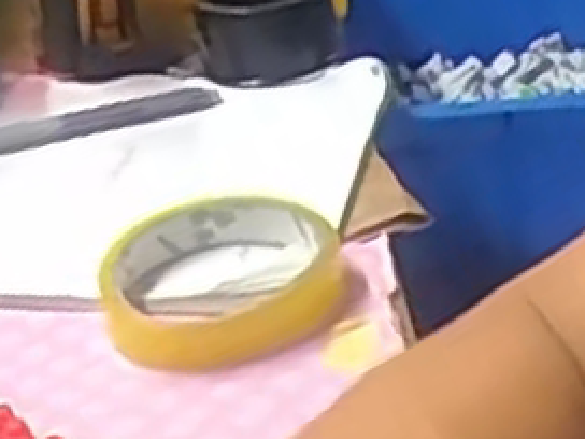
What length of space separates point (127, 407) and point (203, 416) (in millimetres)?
32

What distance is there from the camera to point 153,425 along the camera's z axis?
0.542 metres

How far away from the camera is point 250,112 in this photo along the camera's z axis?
770 millimetres

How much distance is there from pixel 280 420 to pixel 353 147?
0.909 feet

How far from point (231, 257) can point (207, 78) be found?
18.0 centimetres

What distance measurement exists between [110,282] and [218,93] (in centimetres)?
20.3

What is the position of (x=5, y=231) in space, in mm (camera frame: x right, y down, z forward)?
(-140, 5, 742)

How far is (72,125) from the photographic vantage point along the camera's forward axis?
0.754m

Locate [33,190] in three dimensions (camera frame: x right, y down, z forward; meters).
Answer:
(-0.125, -0.015, 0.733)

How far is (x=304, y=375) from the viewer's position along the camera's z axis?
55.3 cm

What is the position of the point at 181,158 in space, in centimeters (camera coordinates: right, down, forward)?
(-5.5, -3.1, 74.9)

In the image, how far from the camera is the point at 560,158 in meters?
1.138

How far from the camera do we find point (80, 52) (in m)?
0.810

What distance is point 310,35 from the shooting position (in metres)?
0.793

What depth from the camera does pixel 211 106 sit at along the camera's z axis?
0.767 metres

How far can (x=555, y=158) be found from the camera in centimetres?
113.6
